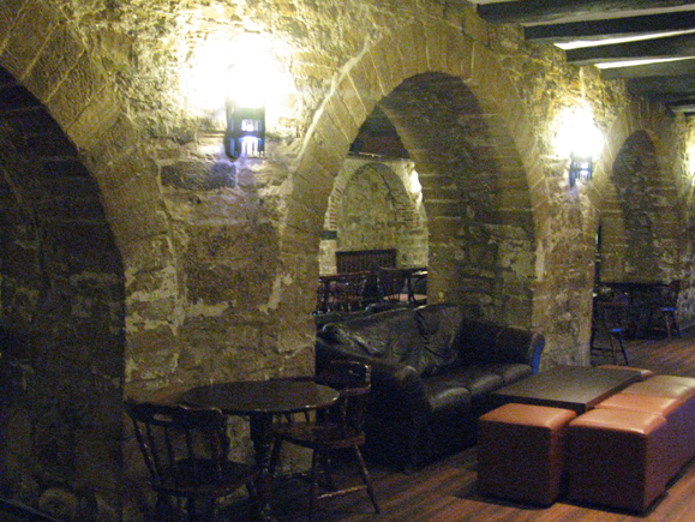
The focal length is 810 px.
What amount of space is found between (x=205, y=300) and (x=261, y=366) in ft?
1.61

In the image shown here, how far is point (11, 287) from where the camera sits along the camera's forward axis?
3.86m

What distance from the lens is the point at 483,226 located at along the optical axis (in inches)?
264

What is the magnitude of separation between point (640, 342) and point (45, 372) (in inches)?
303

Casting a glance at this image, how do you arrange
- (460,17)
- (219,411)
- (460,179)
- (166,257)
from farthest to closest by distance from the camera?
1. (460,179)
2. (460,17)
3. (166,257)
4. (219,411)

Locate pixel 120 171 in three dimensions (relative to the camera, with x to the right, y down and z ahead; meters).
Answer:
(-0.94, -0.37, 3.35)

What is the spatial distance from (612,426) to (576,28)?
3.21 metres

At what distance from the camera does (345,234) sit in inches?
534

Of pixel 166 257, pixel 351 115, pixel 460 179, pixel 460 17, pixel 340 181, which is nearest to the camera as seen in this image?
pixel 166 257

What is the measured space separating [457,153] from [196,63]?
126 inches

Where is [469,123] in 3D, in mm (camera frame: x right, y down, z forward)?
(905, -1021, 6087)

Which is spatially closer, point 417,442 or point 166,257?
point 166,257

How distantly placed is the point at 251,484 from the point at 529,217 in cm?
382

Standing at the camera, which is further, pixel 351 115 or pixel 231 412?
pixel 351 115

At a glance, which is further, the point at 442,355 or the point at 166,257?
the point at 442,355

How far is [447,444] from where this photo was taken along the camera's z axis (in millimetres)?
4919

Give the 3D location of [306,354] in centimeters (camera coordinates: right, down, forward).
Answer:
(-22, 50, 432)

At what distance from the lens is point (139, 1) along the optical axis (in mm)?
3399

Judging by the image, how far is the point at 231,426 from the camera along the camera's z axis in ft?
12.8

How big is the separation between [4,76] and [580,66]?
5.61 m

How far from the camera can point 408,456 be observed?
4667 mm

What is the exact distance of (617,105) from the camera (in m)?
8.27

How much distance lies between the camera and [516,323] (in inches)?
262
